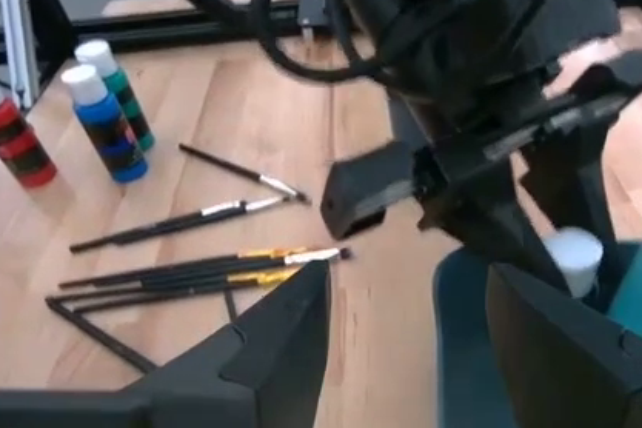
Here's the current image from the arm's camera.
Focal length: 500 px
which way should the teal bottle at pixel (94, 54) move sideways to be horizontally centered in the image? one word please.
right
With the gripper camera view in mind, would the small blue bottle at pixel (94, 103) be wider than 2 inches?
no
